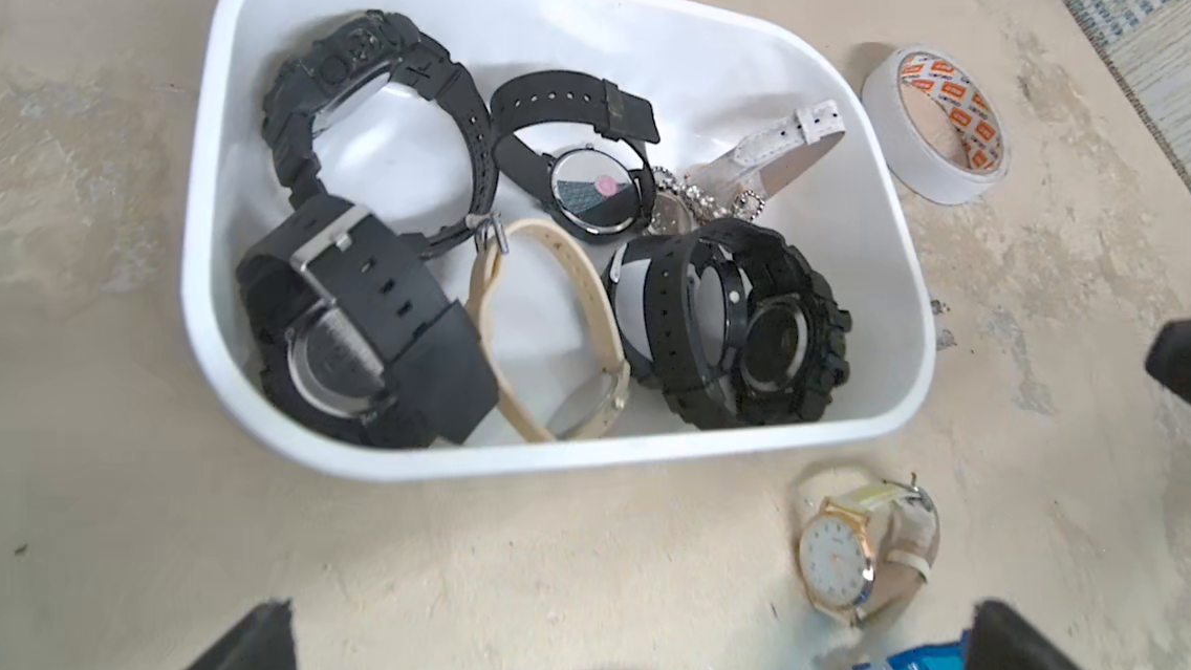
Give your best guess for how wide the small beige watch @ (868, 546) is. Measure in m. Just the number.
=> 0.042
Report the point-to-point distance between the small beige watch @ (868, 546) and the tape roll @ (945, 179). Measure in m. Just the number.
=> 0.209
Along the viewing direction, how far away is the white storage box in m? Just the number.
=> 0.308
